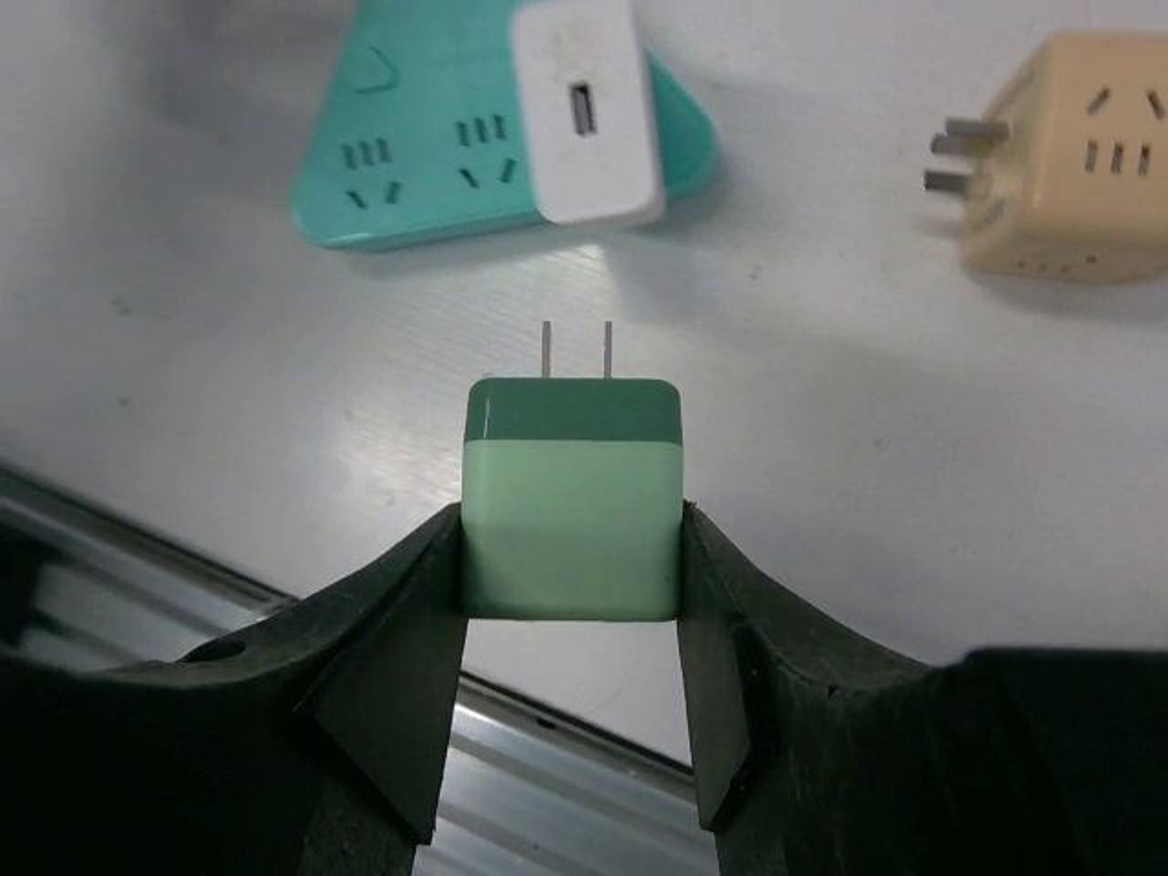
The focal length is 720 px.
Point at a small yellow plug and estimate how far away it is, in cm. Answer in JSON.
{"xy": [1064, 192], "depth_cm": 18.8}
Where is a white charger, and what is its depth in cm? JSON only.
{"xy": [581, 68], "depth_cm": 17.6}
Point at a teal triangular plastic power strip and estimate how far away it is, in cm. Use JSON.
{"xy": [415, 159], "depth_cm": 24.1}
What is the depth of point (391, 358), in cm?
28.0
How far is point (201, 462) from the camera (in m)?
0.296
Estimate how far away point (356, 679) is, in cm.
7.9
